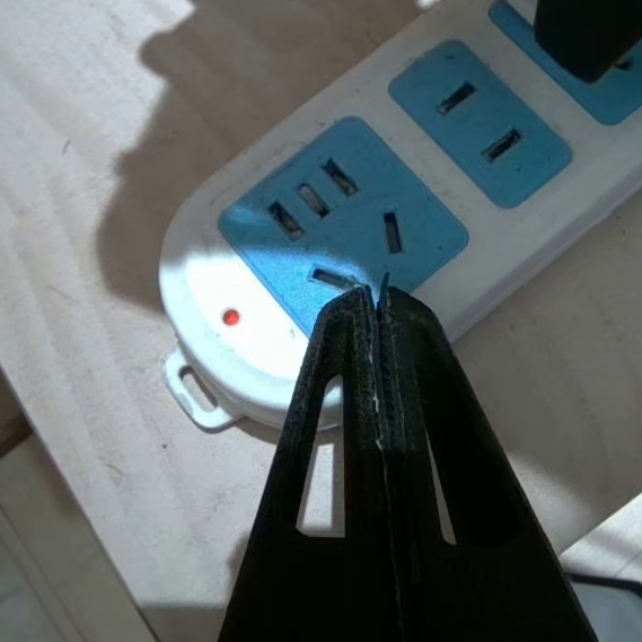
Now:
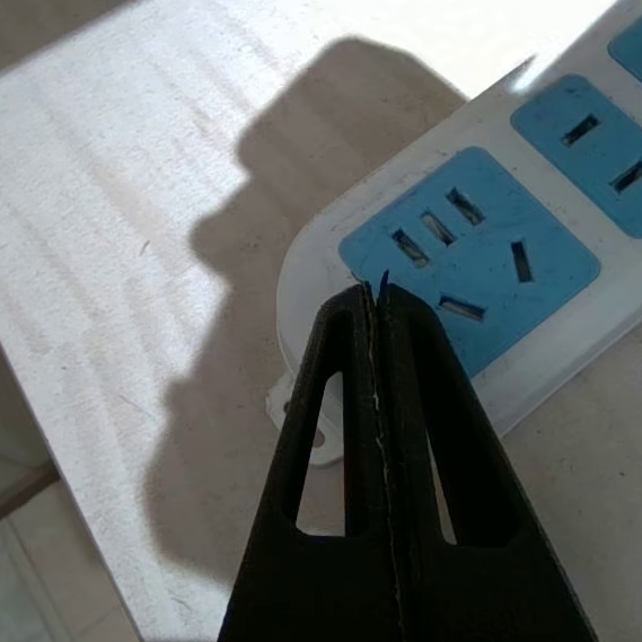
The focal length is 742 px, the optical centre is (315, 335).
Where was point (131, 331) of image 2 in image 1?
[56, 225]
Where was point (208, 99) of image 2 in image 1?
[122, 4]
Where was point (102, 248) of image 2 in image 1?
[25, 150]
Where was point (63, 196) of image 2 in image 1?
out of view
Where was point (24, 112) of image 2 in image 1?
out of view
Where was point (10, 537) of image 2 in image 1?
out of view
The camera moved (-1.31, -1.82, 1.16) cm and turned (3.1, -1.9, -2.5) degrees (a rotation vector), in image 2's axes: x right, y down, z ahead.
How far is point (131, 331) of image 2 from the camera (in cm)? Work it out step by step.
Same point in image 1: (56, 225)
Lens distortion: small
With the camera's turn undone = (56, 225) rotated by (-3.1, 1.9, 2.5) degrees = (89, 256)
Shift in y = 256 − 331 = -75 px
Pixels from centre = 256 − 335 = -79 px
Depth = (focal length × move down − pixels from centre × move ahead) ÷ shift = (742 × (-1.82) − (-79) × 1.16) ÷ (-75) = (-1350.44 − (-91.64)) ÷ (-75) = -1258.8 ÷ (-75) = 16.8 cm
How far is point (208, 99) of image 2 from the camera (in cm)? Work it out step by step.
Same point in image 1: (122, 4)
Lens distortion: small
With the camera's turn undone = (122, 4) rotated by (-3.1, 1.9, 2.5) degrees = (165, 46)
Shift in y = 46 − 99 = -53 px
Pixels from centre = 46 − 335 = -289 px
Depth = (focal length × move down − pixels from centre × move ahead) ÷ shift = (742 × (-1.82) − (-289) × 1.16) ÷ (-53) = (-1350.44 − (-335.24)) ÷ (-53) = -1015.2 ÷ (-53) = 19.2 cm
